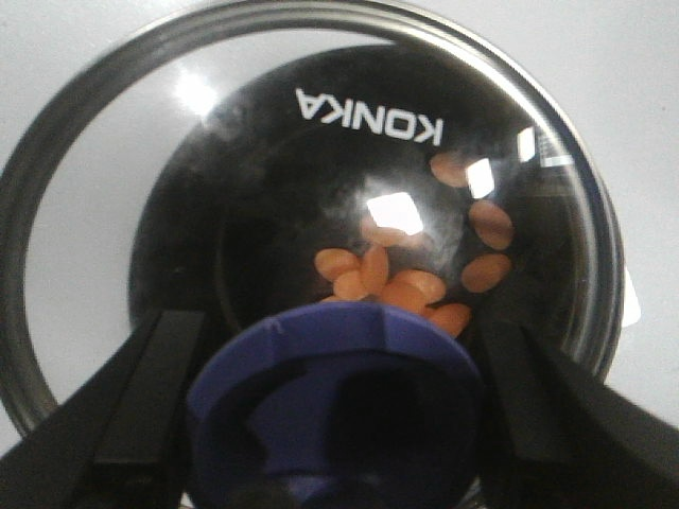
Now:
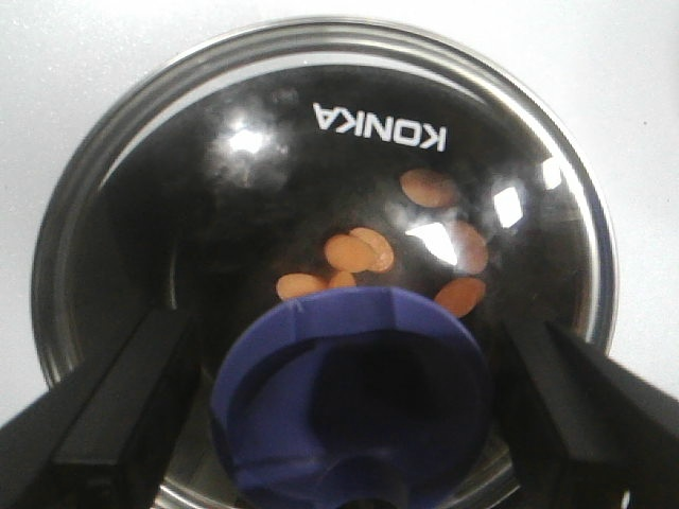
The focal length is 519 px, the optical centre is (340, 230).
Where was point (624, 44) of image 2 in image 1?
[641, 35]
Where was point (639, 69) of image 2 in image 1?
[656, 58]
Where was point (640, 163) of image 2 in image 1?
[659, 148]
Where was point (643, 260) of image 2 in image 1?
[664, 241]
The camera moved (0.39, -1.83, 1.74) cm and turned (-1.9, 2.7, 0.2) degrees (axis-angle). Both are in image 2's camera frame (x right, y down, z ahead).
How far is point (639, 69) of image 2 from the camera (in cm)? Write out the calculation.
Same point in image 1: (656, 58)
Lens distortion: small
Corrected for the turn = (656, 58) rotated by (1.9, -2.7, -0.2) degrees = (626, 43)
Shift in y = 43 − 69 = -26 px
Pixels from centre = 43 − 230 = -187 px
Depth = (focal length × move down − pixels from centre × move ahead) / shift = (519 × (-1.83) − (-187) × 1.74) / (-26) = (-949.77 − (-325.38)) / (-26) = -624.39 / (-26) = 24.0 cm
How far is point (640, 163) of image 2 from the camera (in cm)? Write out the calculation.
Same point in image 1: (659, 148)
Lens distortion: small
Corrected for the turn = (659, 148) rotated by (1.9, -2.7, -0.2) degrees = (628, 132)
Shift in y = 132 − 163 = -31 px
Pixels from centre = 132 − 230 = -98 px
Depth = (focal length × move down − pixels from centre × move ahead) / shift = (519 × (-1.83) − (-98) × 1.74) / (-31) = (-949.77 − (-170.52)) / (-31) = -779.25 / (-31) = 25.1 cm
